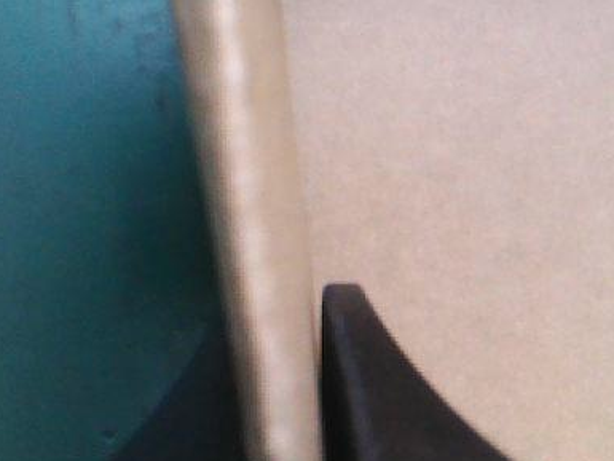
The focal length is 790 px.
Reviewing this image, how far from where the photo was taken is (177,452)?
7.8 cm

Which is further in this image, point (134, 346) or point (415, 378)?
point (134, 346)

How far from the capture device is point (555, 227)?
0.183 m

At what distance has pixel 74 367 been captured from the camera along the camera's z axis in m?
0.184

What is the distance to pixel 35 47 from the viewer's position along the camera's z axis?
0.169m

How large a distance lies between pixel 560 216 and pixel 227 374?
0.374 feet

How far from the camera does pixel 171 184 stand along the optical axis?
18.3 centimetres

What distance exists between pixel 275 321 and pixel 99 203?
3.44 inches

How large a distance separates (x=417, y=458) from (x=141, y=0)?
12.8 centimetres

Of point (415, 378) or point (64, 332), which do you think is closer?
point (415, 378)

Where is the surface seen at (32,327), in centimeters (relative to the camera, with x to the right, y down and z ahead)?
(-6.2, 2.2, 18.1)

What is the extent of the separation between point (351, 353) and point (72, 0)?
11.3cm

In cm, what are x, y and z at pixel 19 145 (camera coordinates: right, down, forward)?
(-6.3, -1.9, 17.2)

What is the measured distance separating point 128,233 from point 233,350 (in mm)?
93

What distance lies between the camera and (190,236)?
0.609 feet

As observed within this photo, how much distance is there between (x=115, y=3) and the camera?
170mm

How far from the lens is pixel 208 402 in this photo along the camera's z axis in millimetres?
87

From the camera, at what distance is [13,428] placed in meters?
0.184

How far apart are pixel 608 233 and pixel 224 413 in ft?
0.418

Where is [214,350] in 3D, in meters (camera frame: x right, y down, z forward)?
(-0.011, 0.014, 0.098)

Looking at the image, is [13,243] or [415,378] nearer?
[415,378]
